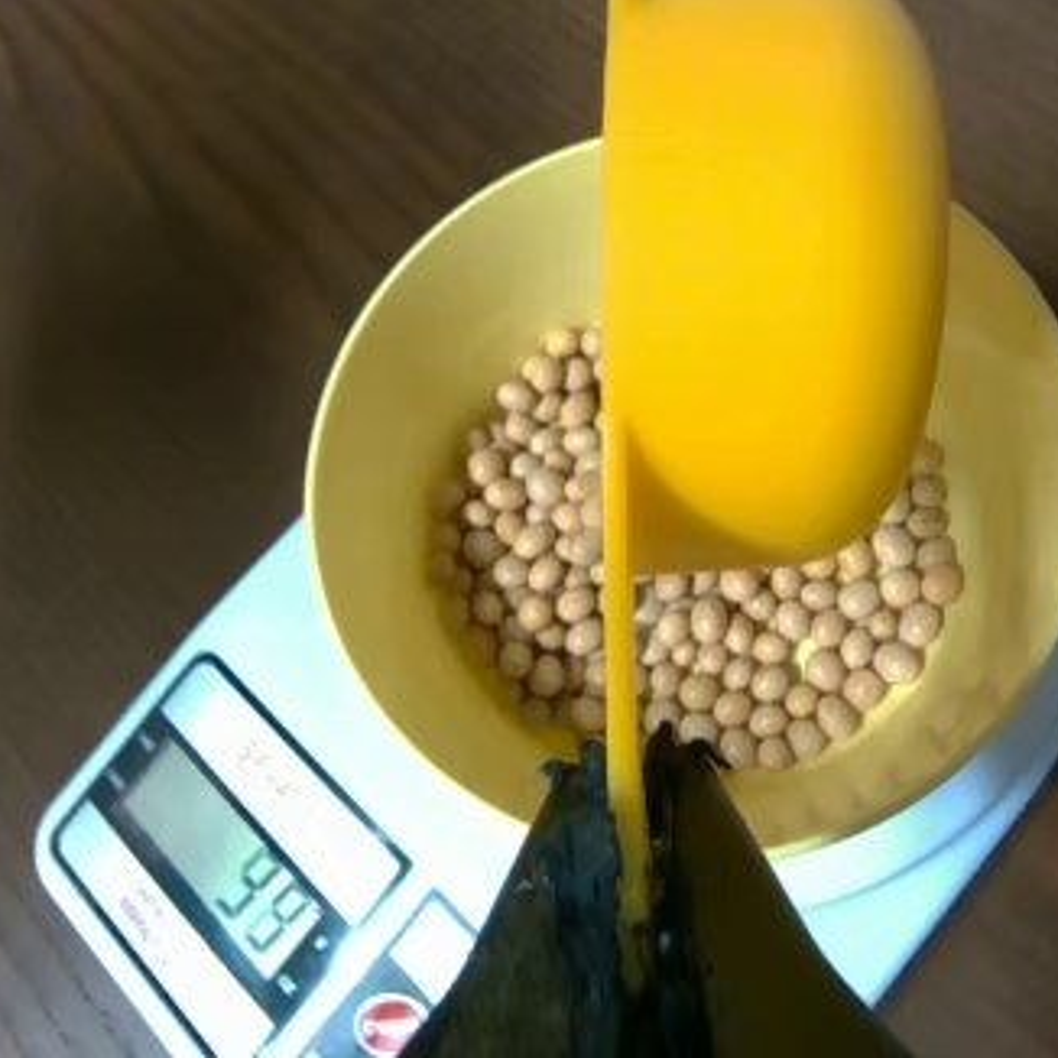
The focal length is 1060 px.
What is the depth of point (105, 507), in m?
0.274
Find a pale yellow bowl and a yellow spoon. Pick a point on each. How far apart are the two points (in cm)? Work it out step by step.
Pale yellow bowl: at (494, 280), depth ~ 19.1 cm
Yellow spoon: at (777, 137), depth ~ 9.4 cm
Offset in the image plane ~ 3.5 cm
Depth offset = 19.1 - 9.4 = 9.7 cm
Total distance = sqrt(offset in the image plane**2 + depth offset**2) = sqrt(3.5**2 + 9.7**2) = 10.3 cm
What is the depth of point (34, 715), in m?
0.256
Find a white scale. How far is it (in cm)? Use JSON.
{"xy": [270, 864], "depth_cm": 21.3}
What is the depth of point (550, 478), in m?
0.192
